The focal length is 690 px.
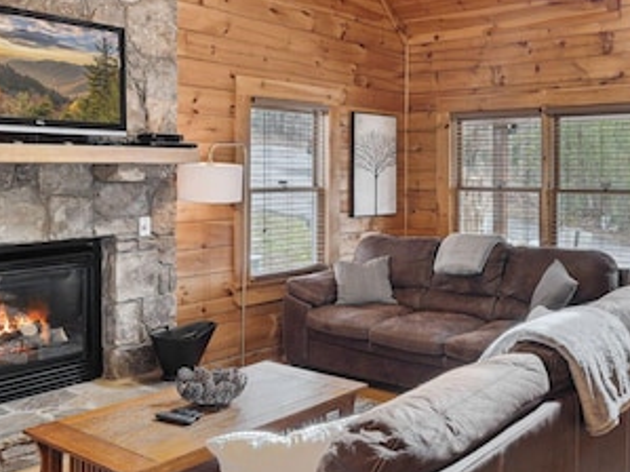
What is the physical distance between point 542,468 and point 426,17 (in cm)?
522

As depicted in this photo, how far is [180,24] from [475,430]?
391 cm

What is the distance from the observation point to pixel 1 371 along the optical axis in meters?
4.16

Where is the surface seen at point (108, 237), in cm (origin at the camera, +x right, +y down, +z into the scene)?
(-122, -1, 449)

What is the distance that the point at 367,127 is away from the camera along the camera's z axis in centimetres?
615

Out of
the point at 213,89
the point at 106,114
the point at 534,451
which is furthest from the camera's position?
the point at 213,89

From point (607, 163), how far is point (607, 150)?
0.10m

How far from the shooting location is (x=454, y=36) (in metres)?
6.18

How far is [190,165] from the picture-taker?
450 cm

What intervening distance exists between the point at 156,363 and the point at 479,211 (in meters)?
3.08

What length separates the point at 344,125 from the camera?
19.7 feet

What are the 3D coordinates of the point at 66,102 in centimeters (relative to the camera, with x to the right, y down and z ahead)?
(-135, -76, 408)

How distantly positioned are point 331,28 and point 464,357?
3.13 m

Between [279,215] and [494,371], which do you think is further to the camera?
[279,215]

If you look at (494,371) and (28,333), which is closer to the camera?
(494,371)

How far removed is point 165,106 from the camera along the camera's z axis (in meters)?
4.62

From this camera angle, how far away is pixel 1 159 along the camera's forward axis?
364cm

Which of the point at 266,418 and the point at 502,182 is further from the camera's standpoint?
the point at 502,182

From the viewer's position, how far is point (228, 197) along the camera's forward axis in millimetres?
4496

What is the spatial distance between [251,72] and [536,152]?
2.49 meters

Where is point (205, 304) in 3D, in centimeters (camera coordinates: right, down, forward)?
(-73, 46, 510)

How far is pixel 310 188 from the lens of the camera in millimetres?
5805

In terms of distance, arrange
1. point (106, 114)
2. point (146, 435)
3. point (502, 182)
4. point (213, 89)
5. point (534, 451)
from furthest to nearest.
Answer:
point (502, 182)
point (213, 89)
point (106, 114)
point (146, 435)
point (534, 451)
